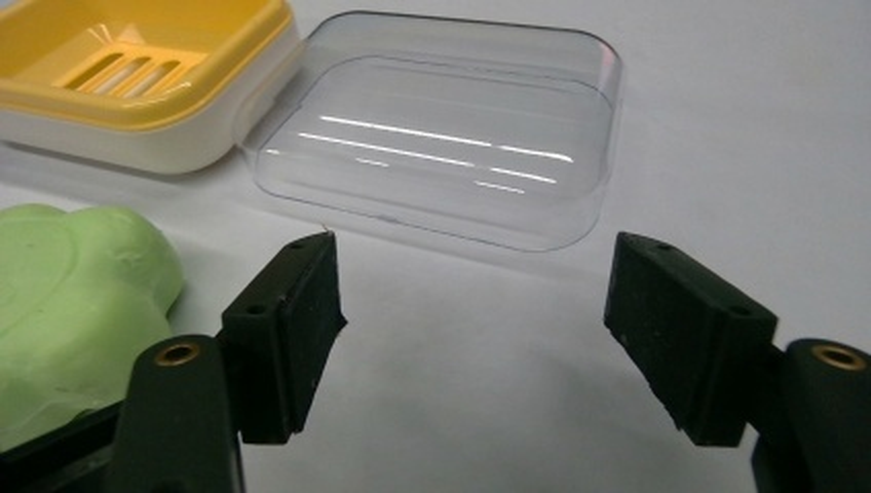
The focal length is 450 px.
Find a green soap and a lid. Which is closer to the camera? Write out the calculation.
Green soap: pixel (91, 280), depth ~ 10.4 cm
Lid: pixel (436, 128), depth ~ 17.9 cm
Comparison: 10.4 < 17.9
Closer: green soap
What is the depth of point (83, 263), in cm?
10.6
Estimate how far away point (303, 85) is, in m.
0.203
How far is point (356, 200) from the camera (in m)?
0.159
